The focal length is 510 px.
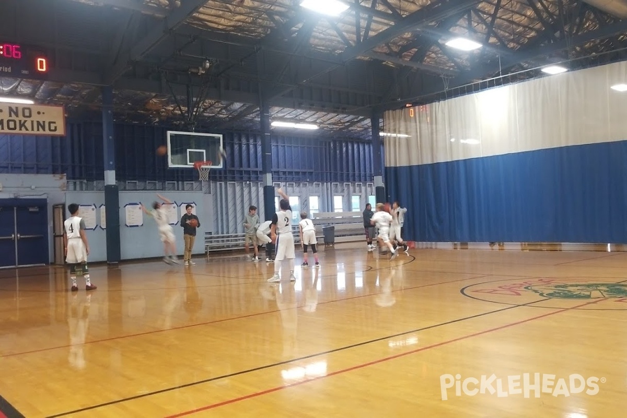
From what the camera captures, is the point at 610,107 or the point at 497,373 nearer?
the point at 497,373

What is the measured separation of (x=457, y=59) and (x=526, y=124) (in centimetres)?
479

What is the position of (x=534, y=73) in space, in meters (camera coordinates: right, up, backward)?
(9.23, 5.65, -21.27)

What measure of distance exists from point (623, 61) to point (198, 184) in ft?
69.4

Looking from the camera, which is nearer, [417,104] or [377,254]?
[377,254]

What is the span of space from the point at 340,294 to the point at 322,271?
164 inches

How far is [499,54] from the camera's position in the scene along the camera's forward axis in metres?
18.6

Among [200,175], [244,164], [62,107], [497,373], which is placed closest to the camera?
[497,373]

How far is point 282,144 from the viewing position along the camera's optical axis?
32.2 meters

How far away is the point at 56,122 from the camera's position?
16.0 m

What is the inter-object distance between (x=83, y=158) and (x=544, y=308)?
23814 millimetres

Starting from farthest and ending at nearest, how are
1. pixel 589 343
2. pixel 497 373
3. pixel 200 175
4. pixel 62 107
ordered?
pixel 200 175, pixel 62 107, pixel 589 343, pixel 497 373

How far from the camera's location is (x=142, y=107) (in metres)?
24.2

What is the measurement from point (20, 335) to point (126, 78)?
13863mm

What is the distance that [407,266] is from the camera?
14.0 metres

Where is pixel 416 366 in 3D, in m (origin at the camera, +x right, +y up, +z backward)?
(0.93, -1.42, -4.57)

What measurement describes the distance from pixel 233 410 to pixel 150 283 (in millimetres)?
9081

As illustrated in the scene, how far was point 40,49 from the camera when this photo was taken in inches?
516

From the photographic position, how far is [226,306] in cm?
838

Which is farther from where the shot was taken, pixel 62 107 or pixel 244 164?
pixel 244 164

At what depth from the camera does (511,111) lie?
60.8 feet

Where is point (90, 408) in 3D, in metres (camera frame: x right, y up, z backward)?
(-1.71, -1.52, -3.89)

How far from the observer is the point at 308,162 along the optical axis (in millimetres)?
33375
